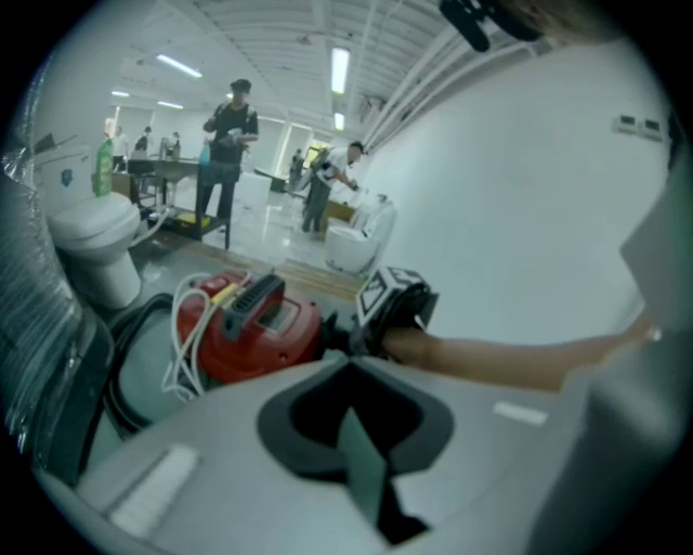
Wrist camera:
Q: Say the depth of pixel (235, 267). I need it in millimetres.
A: about 911 millimetres
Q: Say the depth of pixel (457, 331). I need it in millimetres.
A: about 683 millimetres
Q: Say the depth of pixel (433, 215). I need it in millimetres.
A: about 1123 millimetres
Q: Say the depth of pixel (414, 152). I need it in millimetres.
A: about 1732 millimetres
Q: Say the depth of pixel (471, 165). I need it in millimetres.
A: about 794 millimetres
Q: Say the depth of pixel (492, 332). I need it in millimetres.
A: about 514 millimetres
